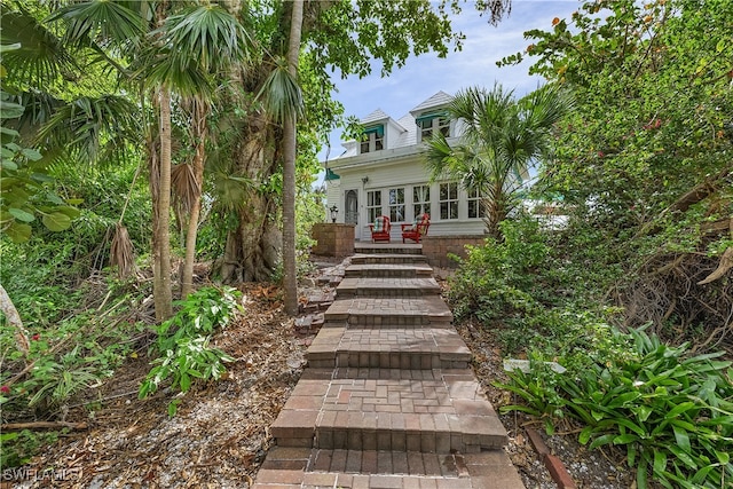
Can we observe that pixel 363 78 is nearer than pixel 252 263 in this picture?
No

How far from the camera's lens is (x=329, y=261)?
650 centimetres

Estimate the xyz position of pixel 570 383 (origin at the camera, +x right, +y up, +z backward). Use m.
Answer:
(1.64, -1.11, -2.32)

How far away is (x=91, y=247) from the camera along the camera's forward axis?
5.29 meters

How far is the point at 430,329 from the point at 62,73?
530 cm

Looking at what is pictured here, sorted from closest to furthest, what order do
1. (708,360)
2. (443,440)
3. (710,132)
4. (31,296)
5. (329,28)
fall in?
(443,440)
(708,360)
(710,132)
(31,296)
(329,28)

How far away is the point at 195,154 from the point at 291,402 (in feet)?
10.1

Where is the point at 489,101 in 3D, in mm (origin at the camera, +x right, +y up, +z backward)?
(2261, 2629, -5293)

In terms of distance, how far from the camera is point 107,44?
3188 mm

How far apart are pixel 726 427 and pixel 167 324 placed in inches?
180

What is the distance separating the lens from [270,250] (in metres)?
5.12

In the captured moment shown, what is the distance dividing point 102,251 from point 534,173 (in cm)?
762

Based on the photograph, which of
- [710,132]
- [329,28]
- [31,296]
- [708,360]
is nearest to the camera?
[708,360]

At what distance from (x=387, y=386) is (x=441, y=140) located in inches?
215

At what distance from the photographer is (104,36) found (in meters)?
2.90

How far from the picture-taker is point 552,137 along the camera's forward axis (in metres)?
4.45

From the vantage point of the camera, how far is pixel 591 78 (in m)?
3.71

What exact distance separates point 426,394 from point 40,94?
5.06 m

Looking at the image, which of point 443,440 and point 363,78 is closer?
point 443,440

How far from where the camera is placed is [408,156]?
976cm

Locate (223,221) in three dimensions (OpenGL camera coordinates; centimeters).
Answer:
(-246, 39, -497)

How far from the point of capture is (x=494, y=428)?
1.97m

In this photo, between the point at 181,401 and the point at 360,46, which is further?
the point at 360,46
